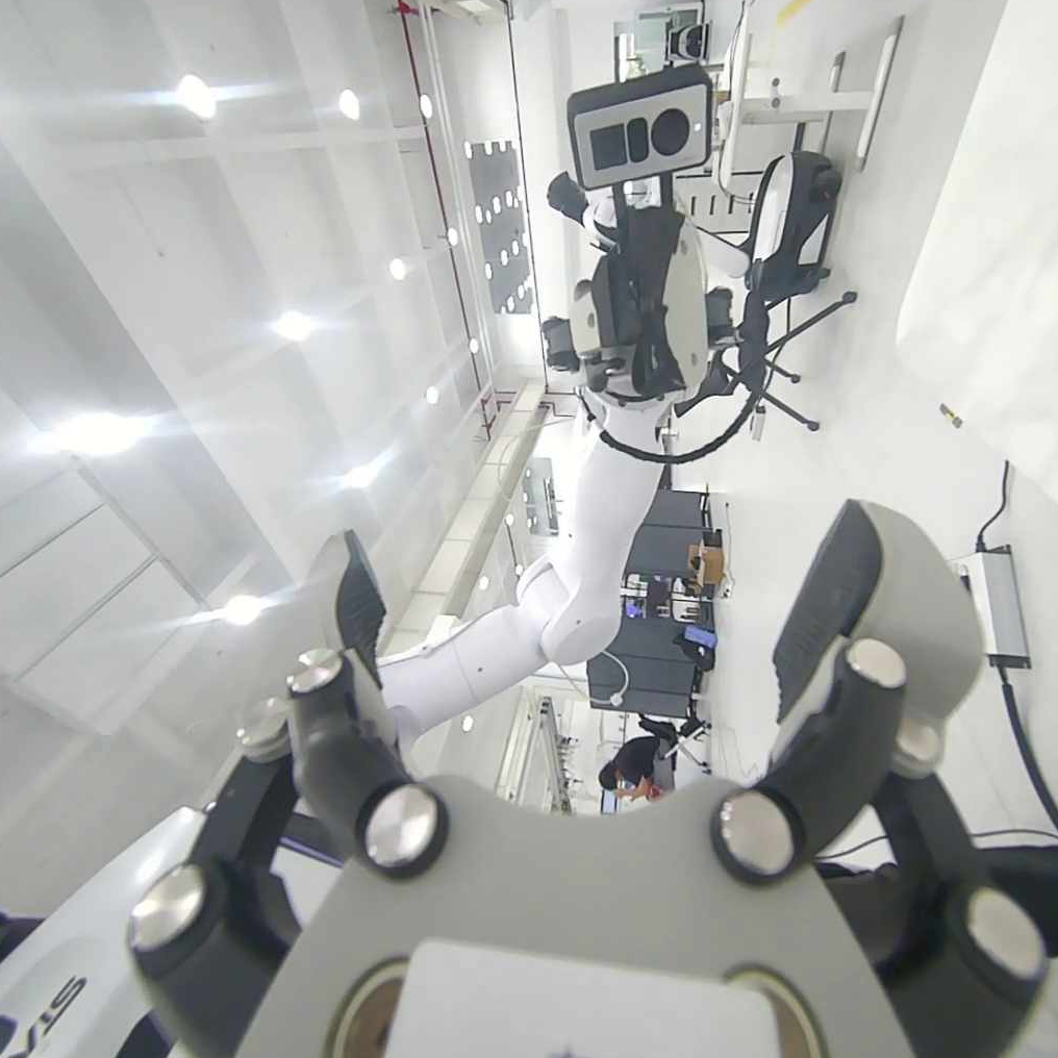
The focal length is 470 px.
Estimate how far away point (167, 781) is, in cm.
365.3
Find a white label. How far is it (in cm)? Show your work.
Position in the image: (481, 1014)
Endpoints: (397, 1012), (773, 1012)
Apparent size = 773 - 397 = 376 px
True size ≈ 3.6 cm
Depth = focal length · true size / apparent size = 470 · 3.6 / 376 = 4.5 cm
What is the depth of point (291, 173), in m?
4.277
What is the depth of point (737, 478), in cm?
432.5
